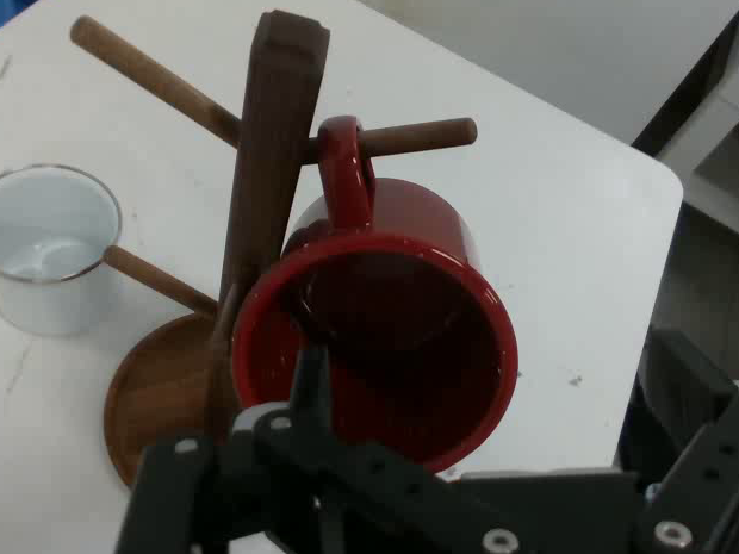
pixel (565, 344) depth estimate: 58.7 centimeters
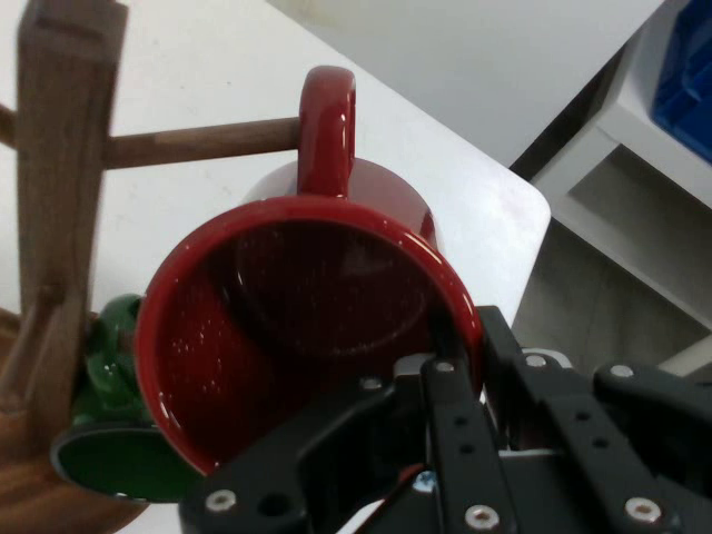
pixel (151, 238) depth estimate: 51.9 centimeters
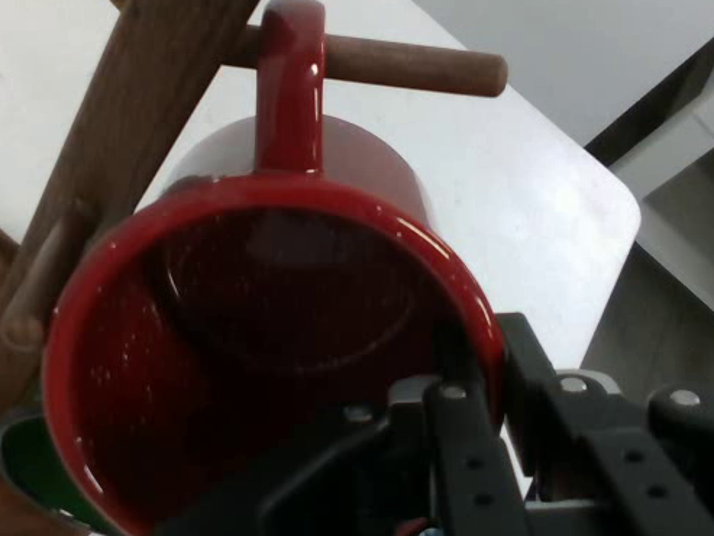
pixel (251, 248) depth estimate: 23.8 centimeters
